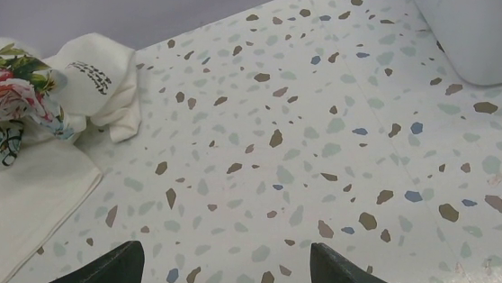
Estimate the distance from the fingertips to the cloth at pixel (22,113). Report lengths in centimetres. Reply in plain English. Measured from the fingertips, the cloth at pixel (22,113) is 34.9 centimeters away.
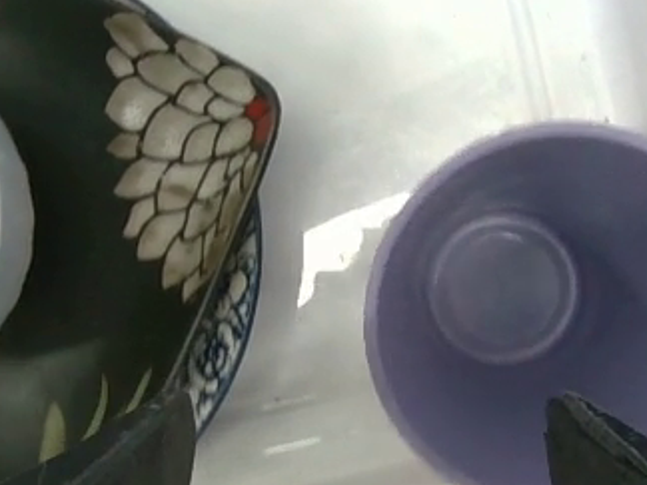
Estimate the distance from the fingertips to the purple cup at pixel (564,258). Report lengths in centimetres. Reply in plain English. Measured from the fingertips, the purple cup at pixel (564,258) is 16.8 centimeters away.
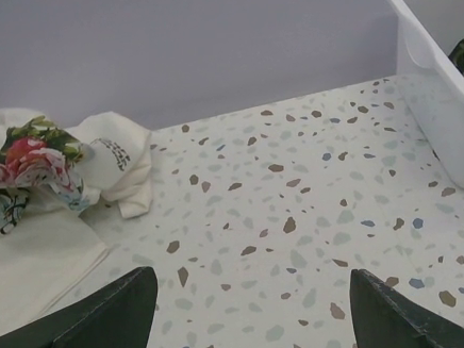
Estimate the distance from the fingertips to the cloth at pixel (28,176). Report lengths in centimetres. Reply in plain English. Measured from the fingertips, the cloth at pixel (28,176) is 37.4 centimeters away.
